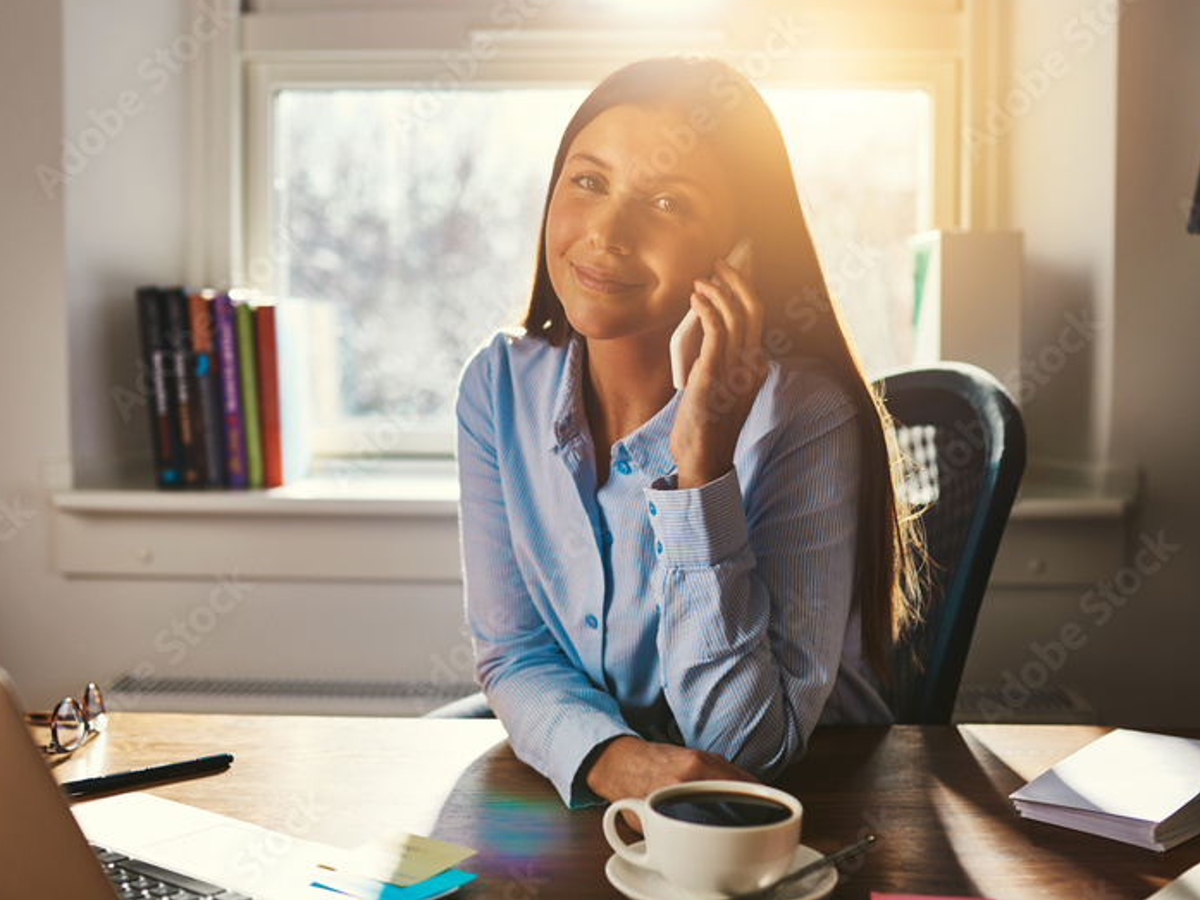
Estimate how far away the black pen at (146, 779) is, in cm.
102.8
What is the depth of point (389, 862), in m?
0.846
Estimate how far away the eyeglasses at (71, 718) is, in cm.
112.7
